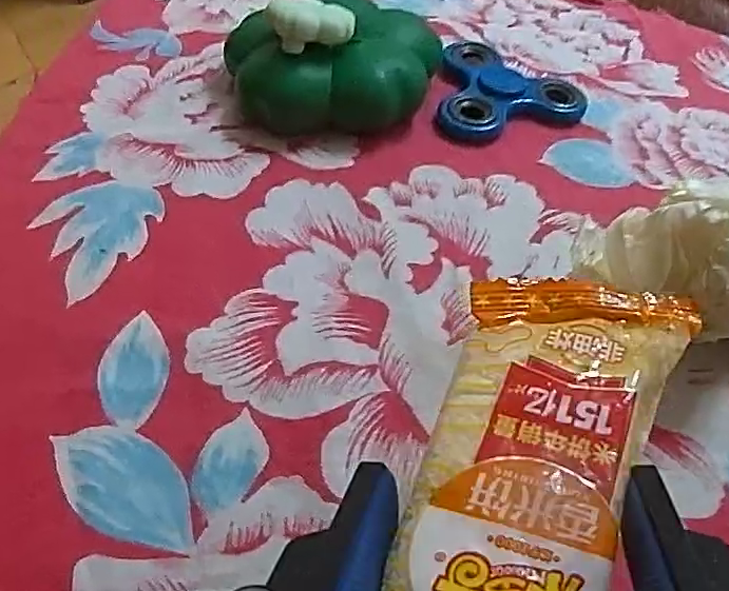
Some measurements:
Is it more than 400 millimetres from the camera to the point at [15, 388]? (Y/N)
N
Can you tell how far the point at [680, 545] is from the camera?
around 82 millimetres
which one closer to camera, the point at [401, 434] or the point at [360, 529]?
the point at [360, 529]
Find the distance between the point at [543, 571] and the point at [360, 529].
around 31 millimetres
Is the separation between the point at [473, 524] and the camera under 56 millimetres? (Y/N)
N
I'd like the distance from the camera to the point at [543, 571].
around 96 millimetres
